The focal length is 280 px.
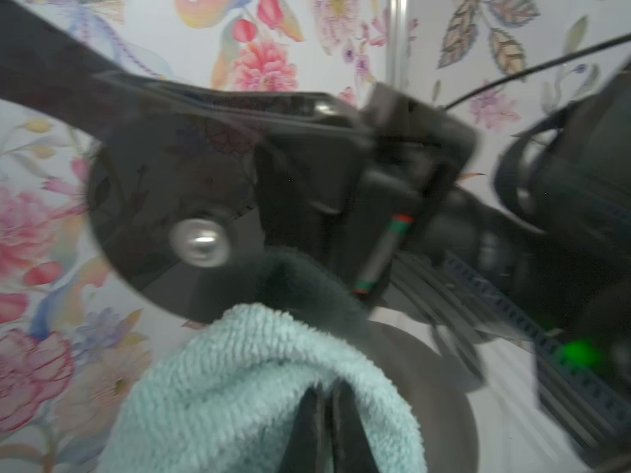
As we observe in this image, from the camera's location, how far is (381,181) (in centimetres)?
7.1

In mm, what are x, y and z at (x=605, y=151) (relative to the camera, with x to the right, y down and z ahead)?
(98, -27, 91)

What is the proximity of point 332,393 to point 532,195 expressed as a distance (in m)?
0.11

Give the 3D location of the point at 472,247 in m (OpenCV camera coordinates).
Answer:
(0.056, 0.004, 0.100)

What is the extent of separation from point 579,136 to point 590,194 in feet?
0.07

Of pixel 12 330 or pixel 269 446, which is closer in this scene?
pixel 269 446

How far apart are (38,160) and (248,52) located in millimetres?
314

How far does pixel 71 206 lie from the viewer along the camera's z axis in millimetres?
387

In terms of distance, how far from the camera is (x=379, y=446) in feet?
0.27

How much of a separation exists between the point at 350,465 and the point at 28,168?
469 mm

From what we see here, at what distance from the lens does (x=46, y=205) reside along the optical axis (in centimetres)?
37.2

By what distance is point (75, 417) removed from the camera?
0.45m

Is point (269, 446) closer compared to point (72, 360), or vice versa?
point (269, 446)

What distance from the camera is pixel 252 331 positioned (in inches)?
3.32

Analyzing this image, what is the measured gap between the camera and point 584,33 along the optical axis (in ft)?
1.29

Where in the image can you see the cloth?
[235,377]

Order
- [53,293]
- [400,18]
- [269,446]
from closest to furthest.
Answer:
[269,446]
[53,293]
[400,18]

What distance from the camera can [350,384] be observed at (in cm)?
8.5
